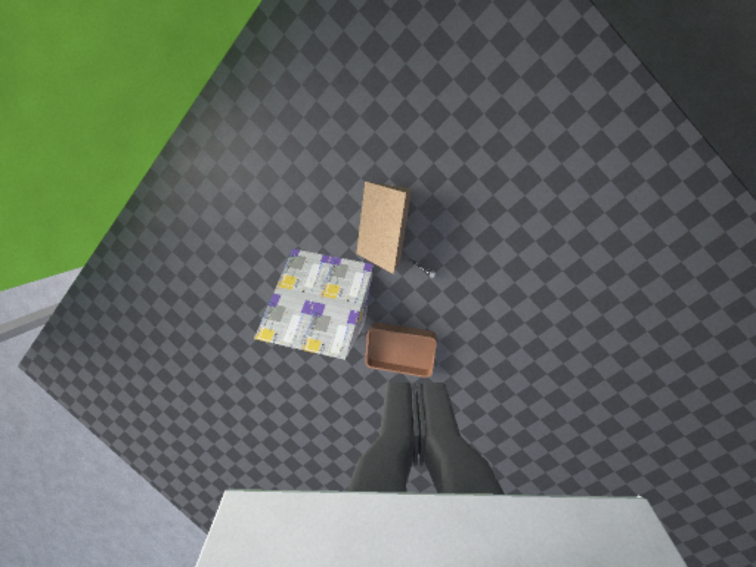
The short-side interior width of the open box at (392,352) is 5.0 cm.
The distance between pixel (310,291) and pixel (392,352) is 12.9 cm.
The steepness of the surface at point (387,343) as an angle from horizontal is 0°.
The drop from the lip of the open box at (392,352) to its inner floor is 1.6 cm.
